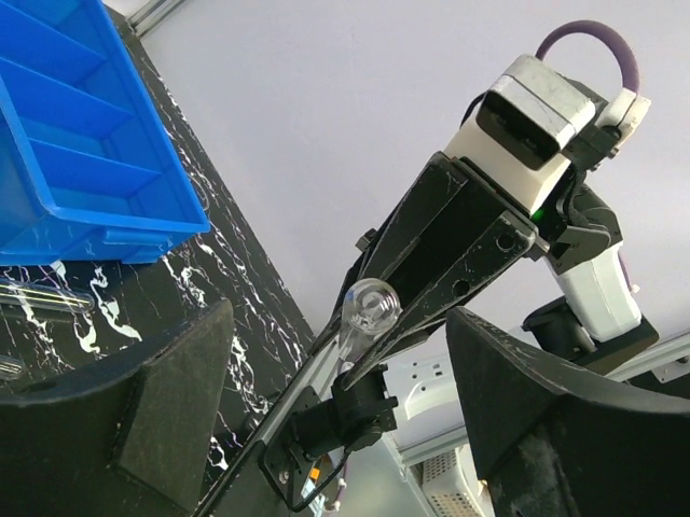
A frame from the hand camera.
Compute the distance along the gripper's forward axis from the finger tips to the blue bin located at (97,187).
26.7 cm.
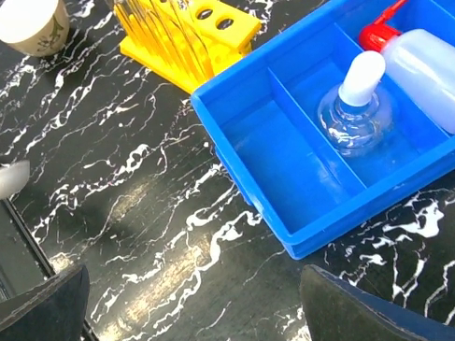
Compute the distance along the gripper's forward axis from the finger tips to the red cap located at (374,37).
32.1 cm.
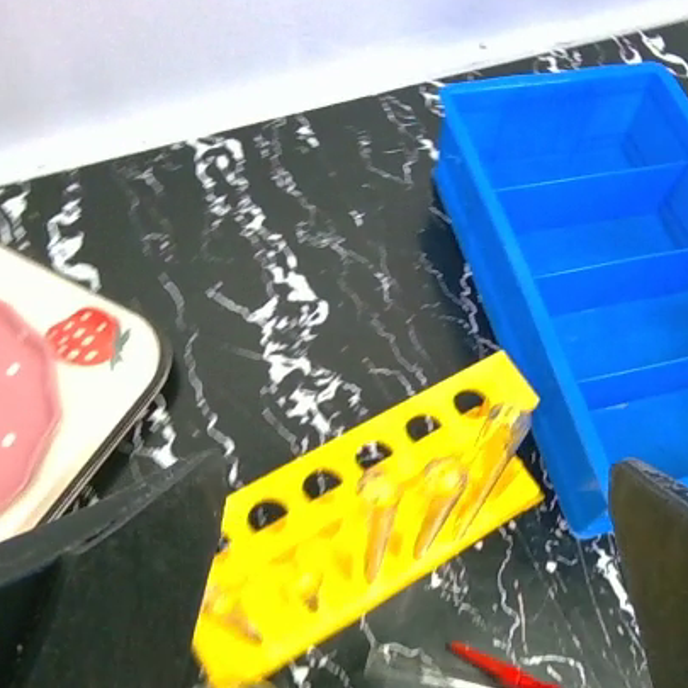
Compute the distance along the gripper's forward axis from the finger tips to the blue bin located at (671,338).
28.3 cm.
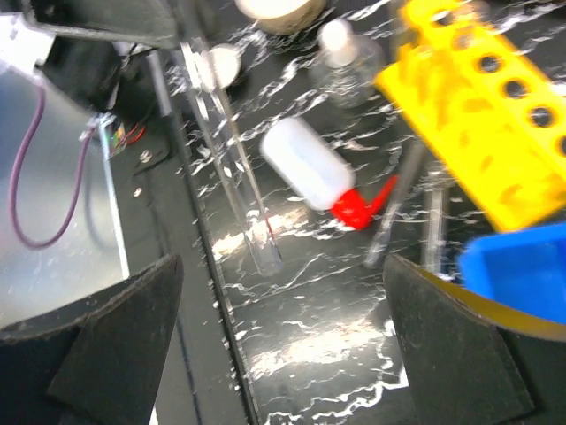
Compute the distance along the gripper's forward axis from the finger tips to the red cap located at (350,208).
15.6 cm.
